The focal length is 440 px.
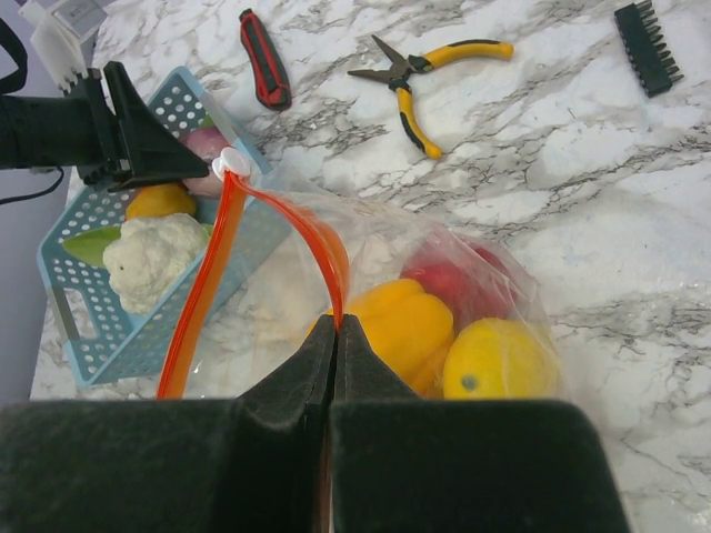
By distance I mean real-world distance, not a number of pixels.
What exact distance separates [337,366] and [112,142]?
359 millimetres

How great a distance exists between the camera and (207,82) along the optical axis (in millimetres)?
563

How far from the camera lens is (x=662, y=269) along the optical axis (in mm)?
296

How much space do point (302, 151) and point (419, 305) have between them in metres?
0.273

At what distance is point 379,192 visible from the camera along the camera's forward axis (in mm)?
412

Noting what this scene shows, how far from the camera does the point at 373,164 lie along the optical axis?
42.1 centimetres

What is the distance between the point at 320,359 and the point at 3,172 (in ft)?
2.539

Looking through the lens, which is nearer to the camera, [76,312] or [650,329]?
[650,329]

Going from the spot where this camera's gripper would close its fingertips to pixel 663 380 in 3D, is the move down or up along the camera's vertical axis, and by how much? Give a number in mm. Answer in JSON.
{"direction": "down", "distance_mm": 54}

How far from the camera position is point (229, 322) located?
471 millimetres

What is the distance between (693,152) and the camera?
30.0 cm

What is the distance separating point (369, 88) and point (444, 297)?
269 mm

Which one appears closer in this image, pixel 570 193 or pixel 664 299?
pixel 664 299

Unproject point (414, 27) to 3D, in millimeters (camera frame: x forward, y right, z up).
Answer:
(428, 56, 239)

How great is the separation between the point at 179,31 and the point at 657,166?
0.618 meters

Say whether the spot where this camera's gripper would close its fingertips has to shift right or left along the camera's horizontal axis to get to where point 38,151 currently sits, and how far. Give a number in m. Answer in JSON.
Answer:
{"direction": "left", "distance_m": 0.248}

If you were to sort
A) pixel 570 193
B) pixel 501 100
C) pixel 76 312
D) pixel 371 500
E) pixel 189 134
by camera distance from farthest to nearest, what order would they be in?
pixel 76 312 > pixel 189 134 > pixel 501 100 > pixel 570 193 > pixel 371 500

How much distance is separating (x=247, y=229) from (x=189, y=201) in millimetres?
141

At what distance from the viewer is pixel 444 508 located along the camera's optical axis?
31 mm

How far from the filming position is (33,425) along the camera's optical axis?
0.113 feet

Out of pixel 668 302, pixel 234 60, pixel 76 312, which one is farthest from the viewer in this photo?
pixel 76 312

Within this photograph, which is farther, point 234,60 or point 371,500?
point 234,60

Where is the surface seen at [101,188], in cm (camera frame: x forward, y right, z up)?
(40.0, -23.7, 7.5)

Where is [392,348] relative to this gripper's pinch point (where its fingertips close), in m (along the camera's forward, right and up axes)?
(0.091, 0.025, -0.024)

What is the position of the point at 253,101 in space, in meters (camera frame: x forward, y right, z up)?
(0.515, -0.124, 0.198)

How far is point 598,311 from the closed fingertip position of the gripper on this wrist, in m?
0.240

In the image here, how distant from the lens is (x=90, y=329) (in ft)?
1.918
